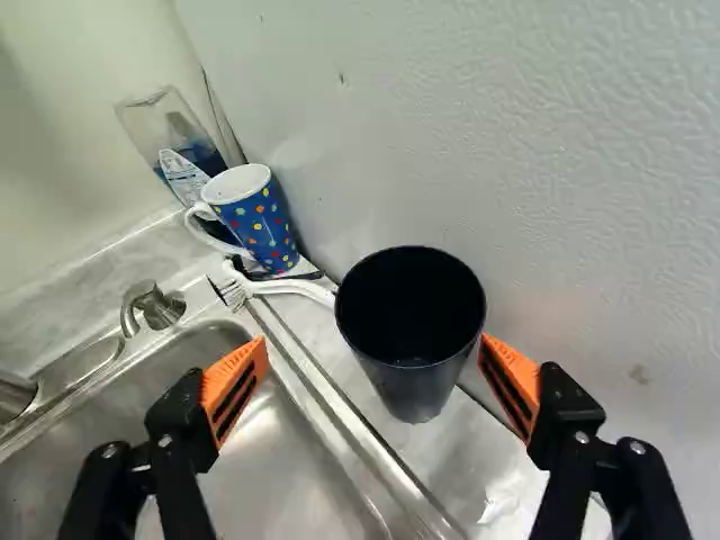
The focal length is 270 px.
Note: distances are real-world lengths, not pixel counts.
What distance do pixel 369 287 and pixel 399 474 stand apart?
0.589 feet

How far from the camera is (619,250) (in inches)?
3.94

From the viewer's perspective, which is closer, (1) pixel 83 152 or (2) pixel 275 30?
(2) pixel 275 30

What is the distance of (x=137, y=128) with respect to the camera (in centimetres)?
31.6

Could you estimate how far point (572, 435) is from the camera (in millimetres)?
101

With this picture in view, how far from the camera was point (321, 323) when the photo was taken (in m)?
0.356

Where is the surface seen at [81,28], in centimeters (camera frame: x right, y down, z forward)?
(-32.1, -28.0, 27.3)

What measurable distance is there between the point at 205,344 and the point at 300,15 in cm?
40.3

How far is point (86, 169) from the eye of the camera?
1.122 feet

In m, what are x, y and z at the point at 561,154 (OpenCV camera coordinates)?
(0.070, -0.046, 0.097)

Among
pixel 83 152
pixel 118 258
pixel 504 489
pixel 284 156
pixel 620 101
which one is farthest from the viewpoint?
pixel 118 258

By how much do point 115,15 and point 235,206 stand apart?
0.255 metres

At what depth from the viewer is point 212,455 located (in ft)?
0.391

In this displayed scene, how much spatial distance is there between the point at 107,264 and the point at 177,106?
253 mm

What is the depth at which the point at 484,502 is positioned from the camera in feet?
0.728

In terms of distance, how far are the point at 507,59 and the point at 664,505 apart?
15.5 centimetres

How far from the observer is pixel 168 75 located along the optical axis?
1.141 feet

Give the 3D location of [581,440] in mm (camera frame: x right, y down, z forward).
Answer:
(80, 61, 100)

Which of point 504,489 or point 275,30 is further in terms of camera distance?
point 504,489

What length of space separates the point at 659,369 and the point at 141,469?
8.38 inches

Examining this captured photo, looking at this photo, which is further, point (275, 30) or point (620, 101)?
point (275, 30)

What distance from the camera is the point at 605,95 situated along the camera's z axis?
78 mm

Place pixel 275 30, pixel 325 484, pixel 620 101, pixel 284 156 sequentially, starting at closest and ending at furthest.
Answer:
pixel 620 101, pixel 275 30, pixel 325 484, pixel 284 156
